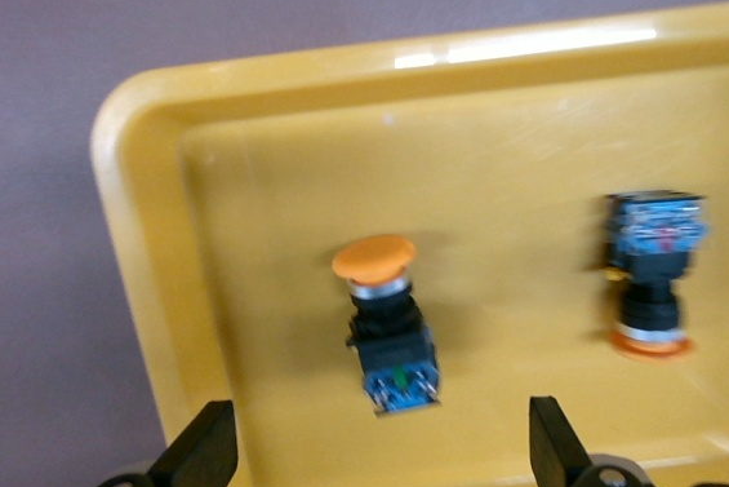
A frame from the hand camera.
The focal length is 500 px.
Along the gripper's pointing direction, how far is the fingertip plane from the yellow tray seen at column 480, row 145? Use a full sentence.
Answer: Looking down the gripper's axis, the fingertips are behind the yellow tray by 82 millimeters.
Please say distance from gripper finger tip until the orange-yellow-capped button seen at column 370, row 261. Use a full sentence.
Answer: The distance separating the orange-yellow-capped button seen at column 370, row 261 from the fingertips is 73 millimeters.
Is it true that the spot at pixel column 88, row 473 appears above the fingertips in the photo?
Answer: No.
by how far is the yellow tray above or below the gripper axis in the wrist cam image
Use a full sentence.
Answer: The TCP, moving up or down in the tool frame to center on the yellow tray, needs to go 89 millimeters up.
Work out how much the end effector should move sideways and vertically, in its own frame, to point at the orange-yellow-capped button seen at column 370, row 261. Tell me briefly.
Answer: Shift 9 millimeters to the left and 37 millimeters up.
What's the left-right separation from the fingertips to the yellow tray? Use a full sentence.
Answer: The side-to-side move that centers the gripper on the yellow tray is 42 millimeters to the right.
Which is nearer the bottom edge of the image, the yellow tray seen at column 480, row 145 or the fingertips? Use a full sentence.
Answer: The fingertips are nearer the bottom of the image than the yellow tray seen at column 480, row 145.
